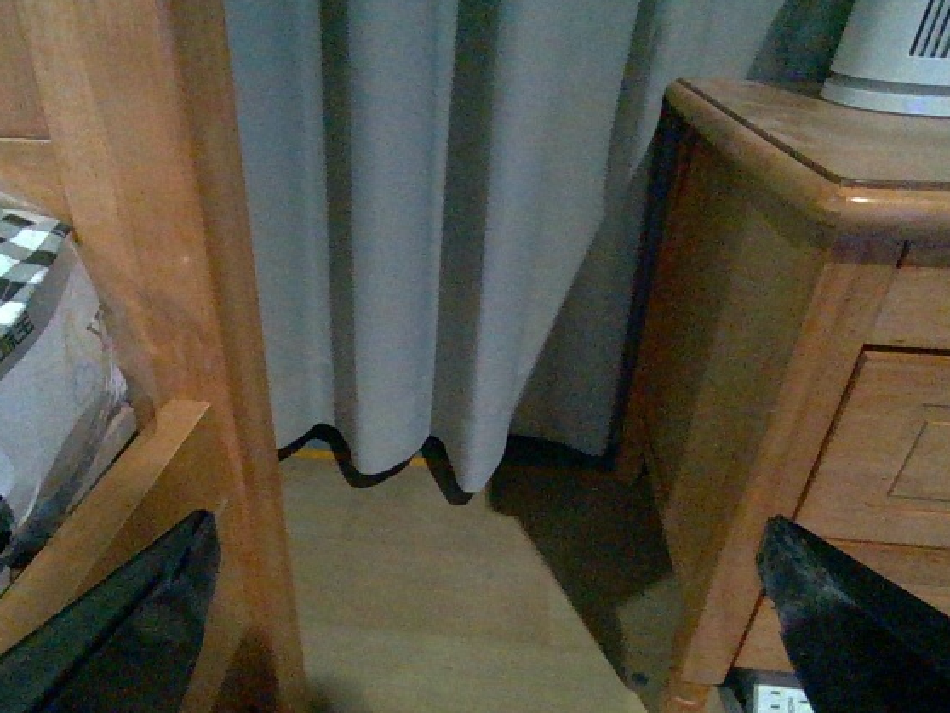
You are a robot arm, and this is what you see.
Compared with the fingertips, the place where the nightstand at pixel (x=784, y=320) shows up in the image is higher.
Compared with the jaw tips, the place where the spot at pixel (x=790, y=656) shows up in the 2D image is lower.
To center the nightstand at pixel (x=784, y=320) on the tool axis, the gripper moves 21.4 cm right and 9.9 cm down.
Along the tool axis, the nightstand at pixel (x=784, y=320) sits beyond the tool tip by 30.9 cm.
